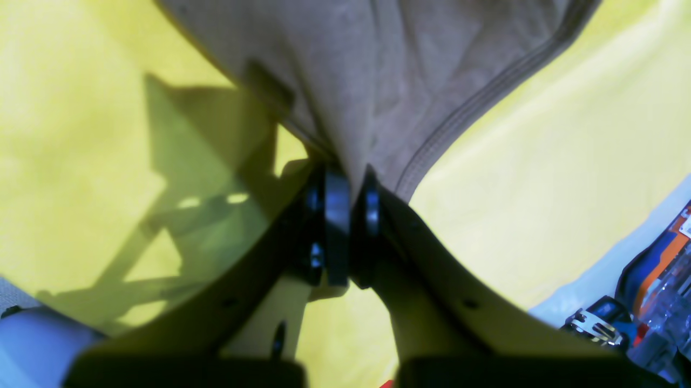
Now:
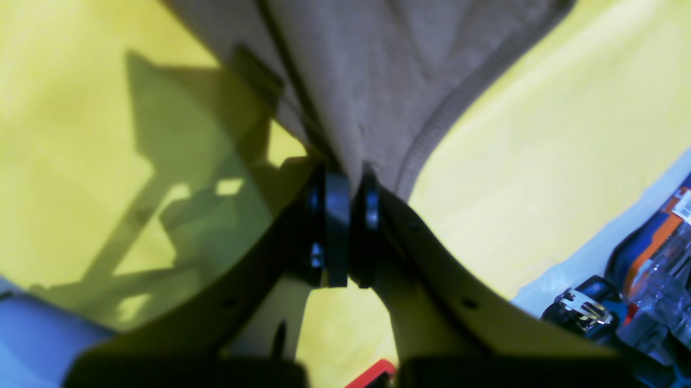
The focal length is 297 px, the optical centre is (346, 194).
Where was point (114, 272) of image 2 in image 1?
[125, 279]
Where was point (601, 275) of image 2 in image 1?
[612, 295]
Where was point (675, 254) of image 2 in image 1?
[682, 273]
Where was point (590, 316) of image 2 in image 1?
[602, 337]
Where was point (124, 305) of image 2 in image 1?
[132, 312]
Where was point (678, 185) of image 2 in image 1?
[684, 205]
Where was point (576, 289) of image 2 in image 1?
[587, 309]
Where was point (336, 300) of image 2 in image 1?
[341, 311]
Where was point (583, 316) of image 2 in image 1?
[594, 337]
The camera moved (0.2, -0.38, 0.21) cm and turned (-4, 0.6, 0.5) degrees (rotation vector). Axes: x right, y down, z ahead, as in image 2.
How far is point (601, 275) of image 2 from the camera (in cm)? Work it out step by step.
Match in image 1: (612, 295)
Lens distortion: small
With the camera's turn undone = (612, 295) rotated by (4, -0.6, -0.5) degrees = (602, 269)
Shift in y = 269 - 275 = -6 px, too small to triangulate
Estimated depth ≈ 33.7 cm
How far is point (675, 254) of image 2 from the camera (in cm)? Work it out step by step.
Match in image 1: (682, 273)
Lens distortion: too large to triangulate
Estimated depth ≈ 30.7 cm
